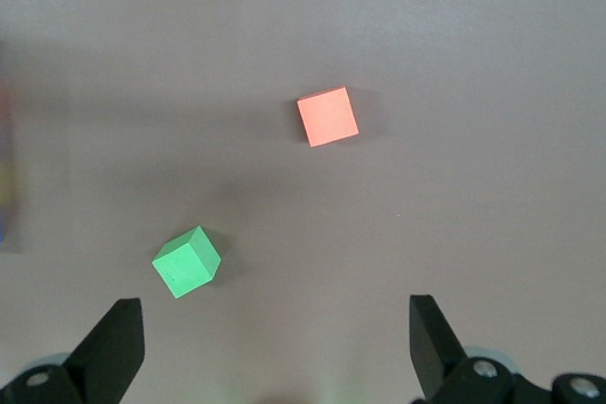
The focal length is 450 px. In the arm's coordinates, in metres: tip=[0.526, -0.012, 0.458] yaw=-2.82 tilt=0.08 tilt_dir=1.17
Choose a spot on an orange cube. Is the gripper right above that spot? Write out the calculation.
Orange cube: at (328, 117)
Where the gripper would land: (312, 129)
Offset right in the picture ≈ 0.021 m
Offset up in the picture ≈ 0.015 m
Picture right, in the arm's axes = (cos(yaw), sin(yaw)) = (cos(-2.82), sin(-2.82)) = (-0.949, -0.316)
Picture up, in the arm's axes = (-sin(yaw), cos(yaw)) = (0.316, -0.949)
Move = offset right × picture right + offset up × picture up = 0.021 × (-0.949, -0.316) + 0.015 × (0.316, -0.949) = (-0.015, -0.021) m
Target = tip + move = (0.526, -0.012) + (-0.015, -0.021) = (0.511, -0.033) m
Length of the move = √((-0.015)² + (-0.021)²) = 0.026 m
Lined up (within 0.02 m)? 0.026 ≥ 0.02, so no
